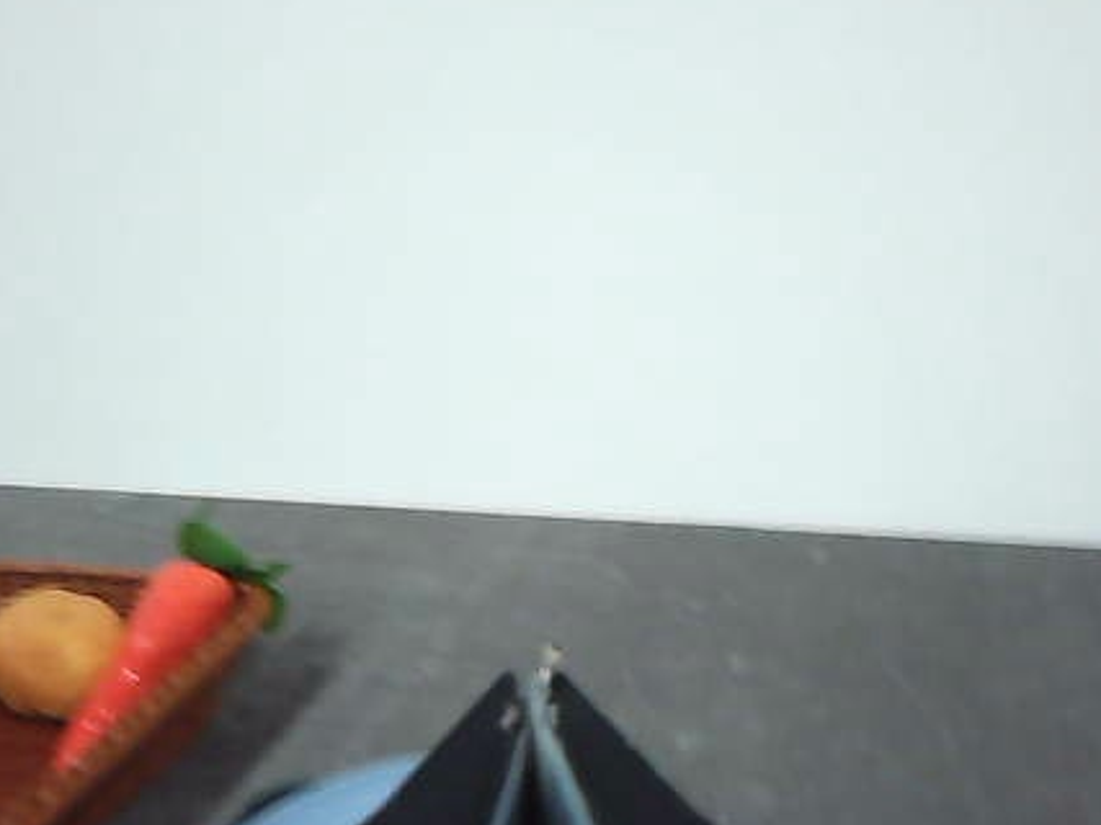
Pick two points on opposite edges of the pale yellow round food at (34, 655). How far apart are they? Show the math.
True size ≈ 6.0 cm
Endpoints: (4, 699), (78, 593)
Apparent size = sqrt((78 - 4)^2 + (699 - 593)^2) = 129 px
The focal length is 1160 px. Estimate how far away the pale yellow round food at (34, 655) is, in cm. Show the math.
Distance = focal length * true size / apparent size = 1160 * 6.0 / 129 = 54.0 cm
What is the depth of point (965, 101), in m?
0.68
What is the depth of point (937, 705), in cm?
58.2
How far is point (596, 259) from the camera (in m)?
0.76
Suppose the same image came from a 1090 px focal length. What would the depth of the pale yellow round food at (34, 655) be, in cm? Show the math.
Distance = focal length * true size / apparent size = 1090 * 6.0 / 129 = 50.7 cm
